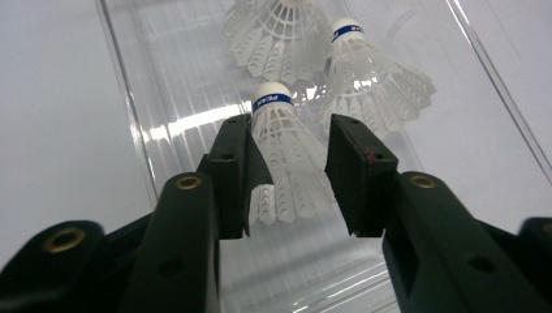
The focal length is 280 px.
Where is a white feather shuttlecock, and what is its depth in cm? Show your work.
Pixel: (300, 196)
Endpoints: (292, 103), (292, 221)
Size in pixels = 221 - 103 = 118 px
Actual size: about 6.9 cm
Depth = focal length * actual size / size in pixels = 280 * 6.9 / 118 = 16.4 cm
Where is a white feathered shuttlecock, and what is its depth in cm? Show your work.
Pixel: (276, 29)
Endpoints: (231, 42), (328, 42)
Size in pixels = 328 - 231 = 97 px
Actual size: about 6.4 cm
Depth = focal length * actual size / size in pixels = 280 * 6.4 / 97 = 18.5 cm
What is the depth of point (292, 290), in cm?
16.6
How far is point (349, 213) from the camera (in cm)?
9.3
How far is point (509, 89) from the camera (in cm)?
22.0
